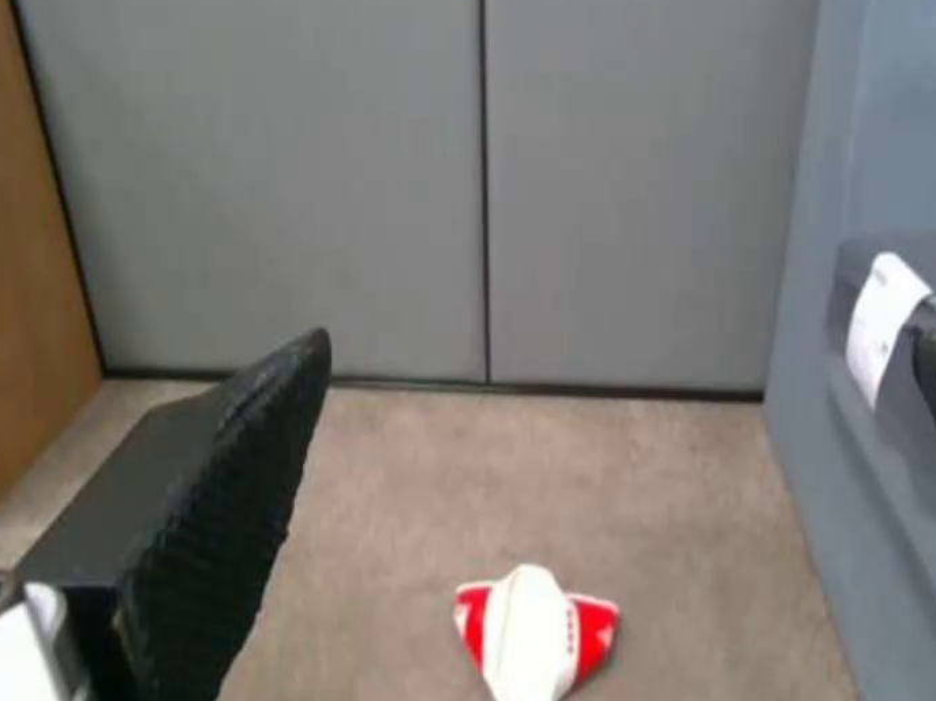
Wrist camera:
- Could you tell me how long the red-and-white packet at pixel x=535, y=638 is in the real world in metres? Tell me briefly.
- The physical length of the red-and-white packet at pixel x=535, y=638 comes to roughly 0.145 meters.
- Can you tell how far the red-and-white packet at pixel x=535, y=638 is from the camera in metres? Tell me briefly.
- The range from the camera to the red-and-white packet at pixel x=535, y=638 is 0.630 meters.
